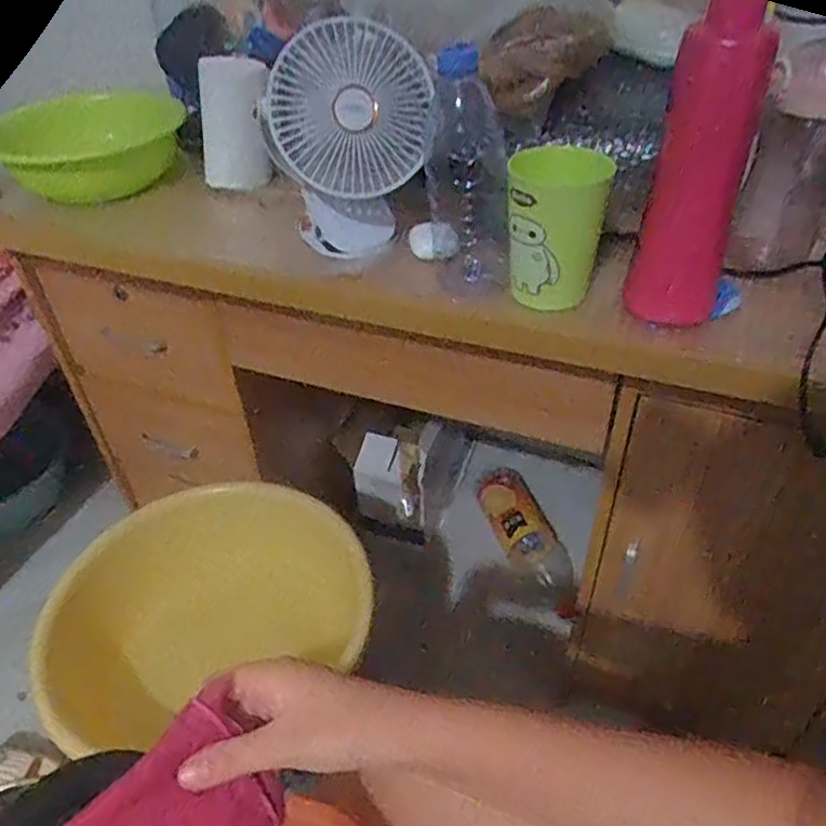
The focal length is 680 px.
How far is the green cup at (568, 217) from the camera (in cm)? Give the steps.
Endpoints: (567, 145), (528, 308)
Real size: about 14.2 cm
Size in pixels = sqrt((567 - 528)^2 + (308 - 145)^2) = 168 px
Depth = focal length * real size / size in pixels = 680 * 14.2 / 168 = 57.5 cm
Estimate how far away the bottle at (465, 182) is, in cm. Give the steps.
Endpoints: (461, 43), (467, 292)
Real size: about 21.0 cm
Size in pixels = sqrt((467 - 461)^2 + (292 - 43)^2) = 249 px
Depth = focal length * real size / size in pixels = 680 * 21.0 / 249 = 57.3 cm
